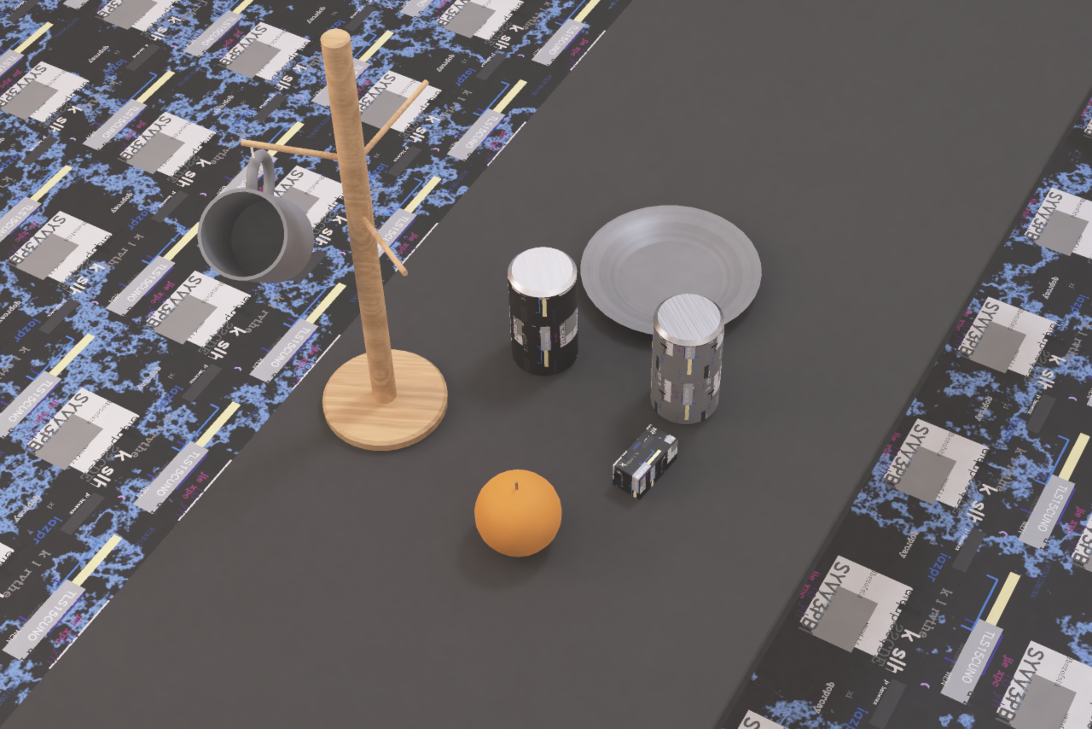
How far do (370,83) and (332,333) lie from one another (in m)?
0.571

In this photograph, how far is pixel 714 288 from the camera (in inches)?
73.93

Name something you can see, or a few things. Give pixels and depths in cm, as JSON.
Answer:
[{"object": "can", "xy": [543, 311], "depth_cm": 173.4}, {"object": "plate", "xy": [668, 264], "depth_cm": 190.1}]

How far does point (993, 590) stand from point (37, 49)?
1.876 metres

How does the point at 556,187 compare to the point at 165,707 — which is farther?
the point at 556,187

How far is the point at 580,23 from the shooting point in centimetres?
321.6

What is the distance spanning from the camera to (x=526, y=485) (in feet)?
5.360

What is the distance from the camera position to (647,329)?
1824 millimetres

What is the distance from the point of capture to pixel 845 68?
6.901 feet

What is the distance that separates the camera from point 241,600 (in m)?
1.646

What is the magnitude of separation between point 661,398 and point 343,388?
1.019ft

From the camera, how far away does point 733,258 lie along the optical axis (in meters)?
1.895

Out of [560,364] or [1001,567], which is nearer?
[560,364]

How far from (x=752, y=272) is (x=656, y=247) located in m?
0.109

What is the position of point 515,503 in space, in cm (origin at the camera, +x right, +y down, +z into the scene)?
(-2.7, 12.3, 162.2)

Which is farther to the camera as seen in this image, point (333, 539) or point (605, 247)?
point (605, 247)

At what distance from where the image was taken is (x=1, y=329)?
9.093 feet

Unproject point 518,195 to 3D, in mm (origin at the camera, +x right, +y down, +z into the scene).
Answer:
(-30, -183, 1980)
